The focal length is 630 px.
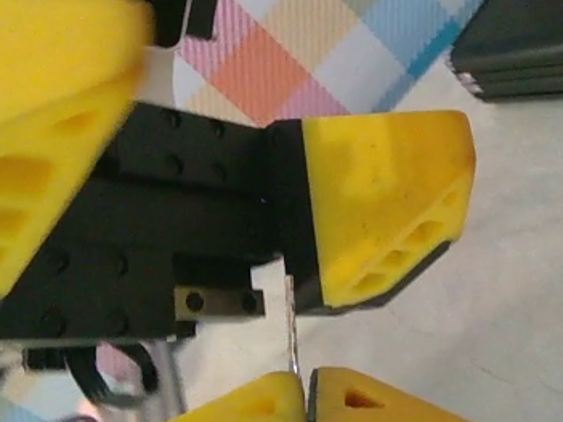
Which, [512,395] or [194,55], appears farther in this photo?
[194,55]

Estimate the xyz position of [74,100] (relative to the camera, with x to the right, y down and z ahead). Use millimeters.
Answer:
(-29, -16, 89)

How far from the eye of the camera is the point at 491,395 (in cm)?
37.4

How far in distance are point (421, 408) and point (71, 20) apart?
72 mm

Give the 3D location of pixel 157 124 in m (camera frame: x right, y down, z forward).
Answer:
(-0.035, -0.025, 0.180)

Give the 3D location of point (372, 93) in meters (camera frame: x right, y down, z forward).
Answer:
(0.113, -0.145, 0.768)

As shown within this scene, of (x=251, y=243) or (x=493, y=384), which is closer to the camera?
(x=251, y=243)

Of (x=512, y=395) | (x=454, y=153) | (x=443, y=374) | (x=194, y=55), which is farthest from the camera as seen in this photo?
(x=194, y=55)

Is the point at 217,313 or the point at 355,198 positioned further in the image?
the point at 217,313

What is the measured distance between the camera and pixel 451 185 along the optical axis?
14.7 centimetres

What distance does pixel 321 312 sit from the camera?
185mm

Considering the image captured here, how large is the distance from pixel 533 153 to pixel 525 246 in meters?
0.090

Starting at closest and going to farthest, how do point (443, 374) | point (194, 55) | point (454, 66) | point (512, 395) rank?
point (512, 395), point (443, 374), point (454, 66), point (194, 55)

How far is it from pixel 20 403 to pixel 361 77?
22.29 inches

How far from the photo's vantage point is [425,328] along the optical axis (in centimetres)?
45.0

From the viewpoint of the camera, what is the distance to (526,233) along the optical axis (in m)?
0.430

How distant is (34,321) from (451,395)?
1.019 ft

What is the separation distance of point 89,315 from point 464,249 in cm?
36.3

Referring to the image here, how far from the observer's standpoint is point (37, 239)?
0.364 feet

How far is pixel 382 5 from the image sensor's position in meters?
0.736

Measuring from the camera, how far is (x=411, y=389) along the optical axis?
0.424 meters

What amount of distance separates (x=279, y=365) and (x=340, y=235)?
1.321 ft

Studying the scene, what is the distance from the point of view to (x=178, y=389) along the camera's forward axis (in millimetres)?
660
